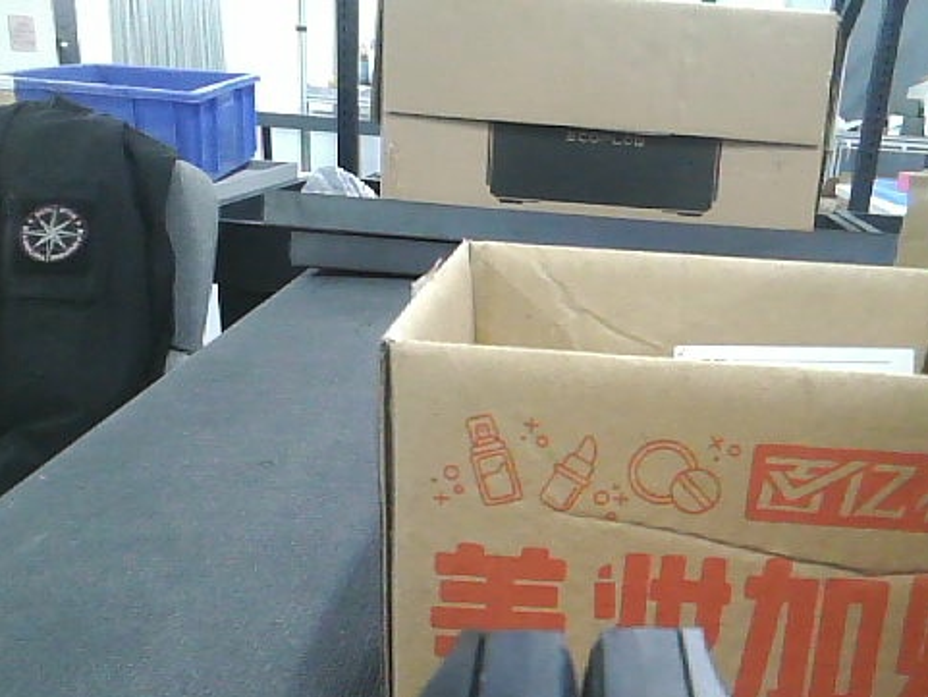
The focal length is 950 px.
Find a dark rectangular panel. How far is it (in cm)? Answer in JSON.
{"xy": [604, 170], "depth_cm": 96.7}
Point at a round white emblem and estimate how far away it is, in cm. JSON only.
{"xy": [53, 251], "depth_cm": 104.2}
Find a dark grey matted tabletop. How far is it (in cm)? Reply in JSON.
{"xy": [199, 578], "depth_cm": 43.0}
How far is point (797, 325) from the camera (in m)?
0.399
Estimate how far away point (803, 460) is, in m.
0.259
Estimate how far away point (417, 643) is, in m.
0.285
